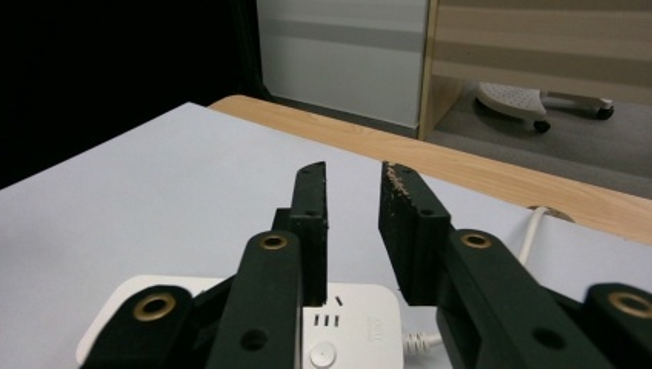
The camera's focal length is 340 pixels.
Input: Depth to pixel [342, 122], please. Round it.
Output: 21 inches
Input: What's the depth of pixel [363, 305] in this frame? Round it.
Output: 8 inches
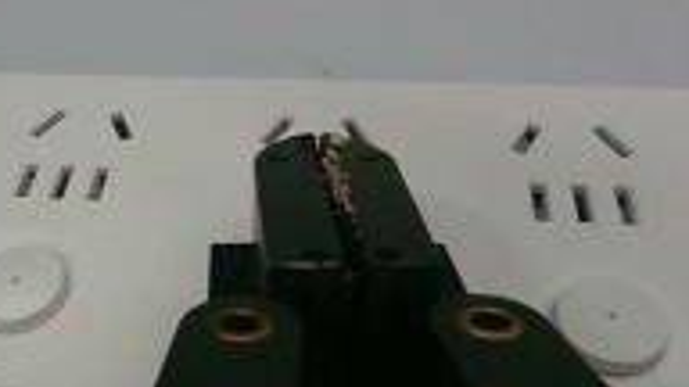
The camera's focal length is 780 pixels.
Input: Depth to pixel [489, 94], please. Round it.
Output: 6 inches
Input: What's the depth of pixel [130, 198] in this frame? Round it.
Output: 5 inches
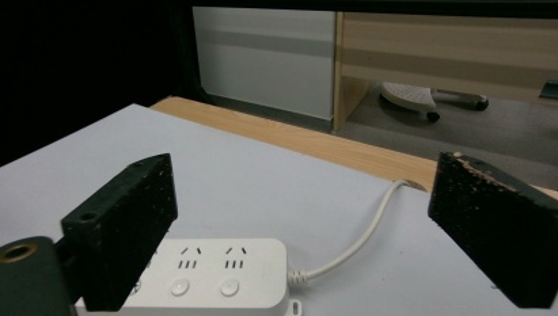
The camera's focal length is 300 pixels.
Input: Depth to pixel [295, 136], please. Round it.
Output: 20 inches
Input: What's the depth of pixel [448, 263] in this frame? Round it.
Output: 11 inches
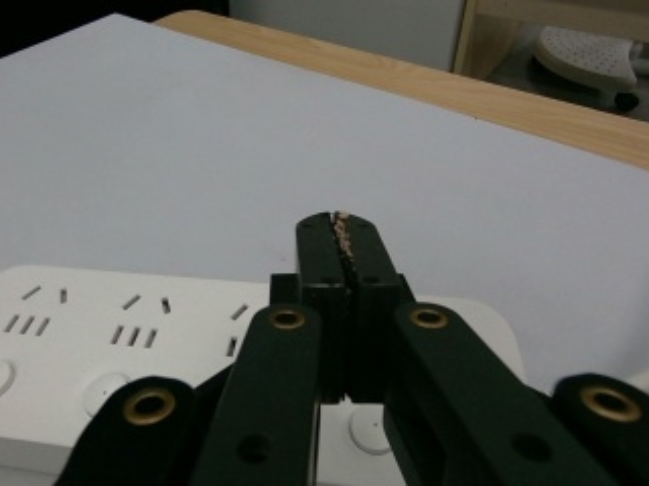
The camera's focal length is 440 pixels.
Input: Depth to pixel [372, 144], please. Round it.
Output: 12 inches
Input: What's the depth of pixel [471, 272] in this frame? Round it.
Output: 8 inches
